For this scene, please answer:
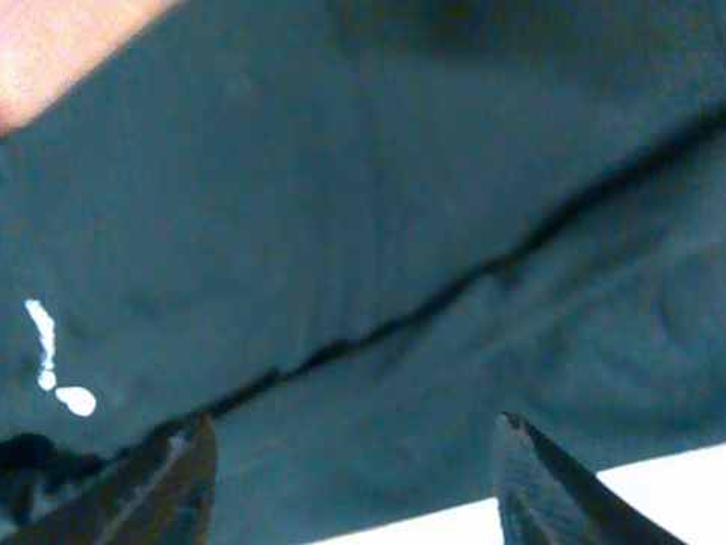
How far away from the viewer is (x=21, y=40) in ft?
0.981

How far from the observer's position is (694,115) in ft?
0.640

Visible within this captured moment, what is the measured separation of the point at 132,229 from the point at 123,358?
8.5 cm

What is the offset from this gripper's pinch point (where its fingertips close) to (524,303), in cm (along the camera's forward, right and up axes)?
(13.3, 7.6, 2.0)

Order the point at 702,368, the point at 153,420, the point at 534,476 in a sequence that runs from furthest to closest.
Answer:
the point at 153,420
the point at 702,368
the point at 534,476

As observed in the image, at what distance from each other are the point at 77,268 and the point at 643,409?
13.02 inches

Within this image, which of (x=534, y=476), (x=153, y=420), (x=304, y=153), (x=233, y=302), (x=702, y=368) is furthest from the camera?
(x=153, y=420)

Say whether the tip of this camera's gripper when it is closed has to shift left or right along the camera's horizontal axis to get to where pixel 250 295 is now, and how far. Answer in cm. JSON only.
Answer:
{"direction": "left", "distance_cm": 6.2}

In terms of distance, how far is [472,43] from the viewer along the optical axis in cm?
21.7

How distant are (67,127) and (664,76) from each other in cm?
32.1

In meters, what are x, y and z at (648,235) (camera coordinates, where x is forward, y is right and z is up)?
(0.207, 0.120, 0.016)

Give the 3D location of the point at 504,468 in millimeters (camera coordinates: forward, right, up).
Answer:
(101, 29, -40)

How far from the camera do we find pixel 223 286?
0.281 metres

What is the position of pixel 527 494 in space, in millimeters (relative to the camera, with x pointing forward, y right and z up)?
(89, 30, -40)

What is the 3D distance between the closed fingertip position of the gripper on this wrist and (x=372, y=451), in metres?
0.183

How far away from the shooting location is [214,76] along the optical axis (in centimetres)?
26.0

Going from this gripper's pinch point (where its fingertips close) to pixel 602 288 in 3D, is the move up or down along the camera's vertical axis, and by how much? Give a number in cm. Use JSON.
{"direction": "up", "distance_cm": 2.7}

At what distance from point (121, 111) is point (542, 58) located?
0.230 metres

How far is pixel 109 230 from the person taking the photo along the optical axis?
11.85 inches

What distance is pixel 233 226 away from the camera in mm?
272

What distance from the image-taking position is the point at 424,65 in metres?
0.225

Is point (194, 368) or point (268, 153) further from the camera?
point (194, 368)

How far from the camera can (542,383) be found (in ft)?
0.760

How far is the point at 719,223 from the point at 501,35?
0.119 meters

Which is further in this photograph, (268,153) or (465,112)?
(268,153)

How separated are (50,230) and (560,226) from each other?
0.309 metres

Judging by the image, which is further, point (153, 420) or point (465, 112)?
point (153, 420)
